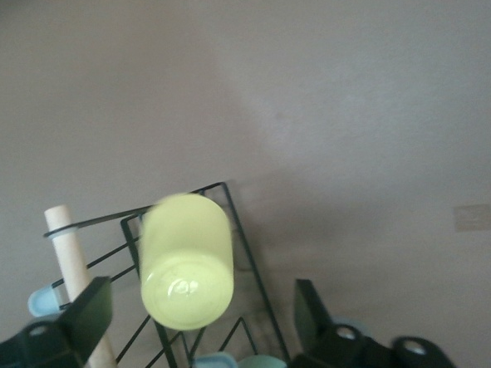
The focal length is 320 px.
If the end effector should aim straight at the yellow cup at pixel (188,260), what in-plane move is needed?
left by 0.9 cm, up by 1.5 cm
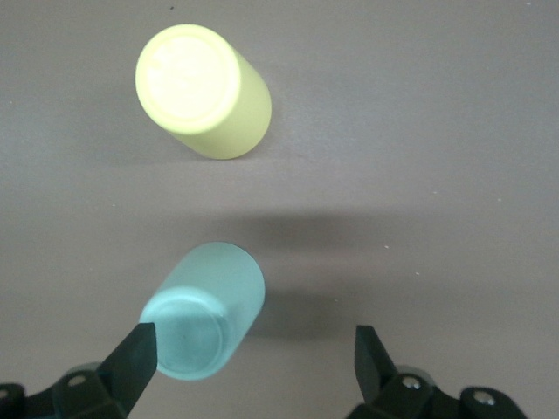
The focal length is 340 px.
If the end effector should aim straight at the yellow cup at pixel (202,90), what in-plane move is needed?
left by 3.0 cm, up by 12.0 cm
